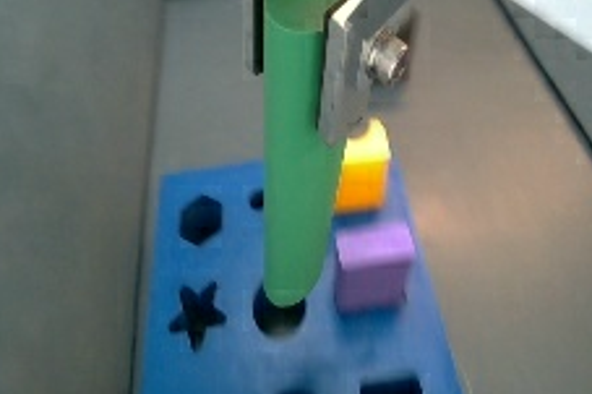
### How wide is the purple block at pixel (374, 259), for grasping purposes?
52 mm

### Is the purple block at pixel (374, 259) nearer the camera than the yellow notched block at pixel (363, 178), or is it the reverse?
The purple block

